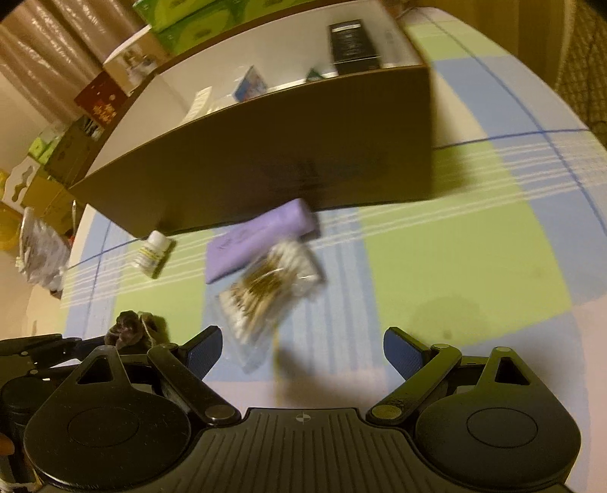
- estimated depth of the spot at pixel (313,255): 226mm
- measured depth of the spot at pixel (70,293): 347mm
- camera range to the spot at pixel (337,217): 234mm
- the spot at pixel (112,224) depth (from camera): 370mm
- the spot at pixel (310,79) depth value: 327mm
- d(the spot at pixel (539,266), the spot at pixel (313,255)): 181mm
